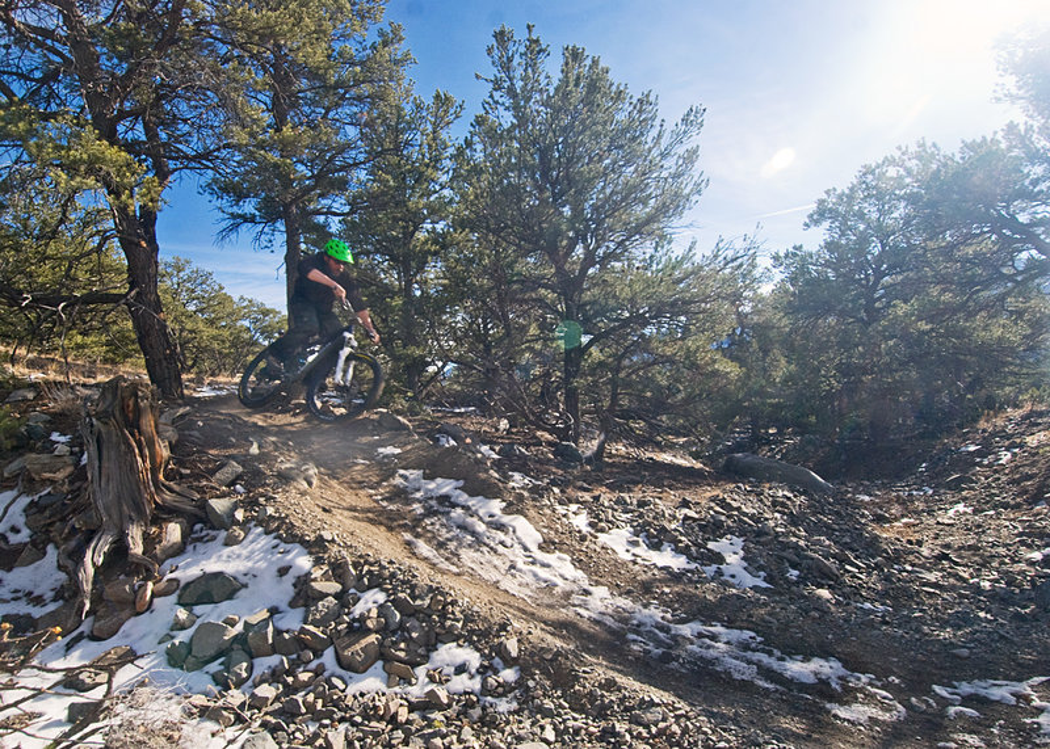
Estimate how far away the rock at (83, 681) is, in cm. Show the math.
Edges: (64, 680), (108, 680)
Real span ~ 24.7 cm
Span in the image = 108 - 64 = 44 px
Focal length ~ 480 px
Depth = focal length * real span / span in the image = 480 * 24.7 / 44 = 269.5 cm
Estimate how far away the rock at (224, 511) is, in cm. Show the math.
Edges: (204, 507), (239, 507)
Real span ~ 29.1 cm
Span in the image = 239 - 204 = 35 px
Depth = focal length * real span / span in the image = 480 * 29.1 / 35 = 399.1 cm
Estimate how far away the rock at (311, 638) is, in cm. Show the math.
Edges: (299, 628), (327, 648)
Real span ~ 22.5 cm
Span in the image = sqrt((327 - 299)**2 + (648 - 628)**2) = 34 px
Depth = focal length * real span / span in the image = 480 * 22.5 / 34 = 317.6 cm
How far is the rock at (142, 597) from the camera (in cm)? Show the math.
Edges: (147, 580), (141, 614)
Real span ~ 23.2 cm
Span in the image = sqrt((147 - 141)**2 + (614 - 580)**2) = 35 px
Depth = focal length * real span / span in the image = 480 * 23.2 / 35 = 318.2 cm
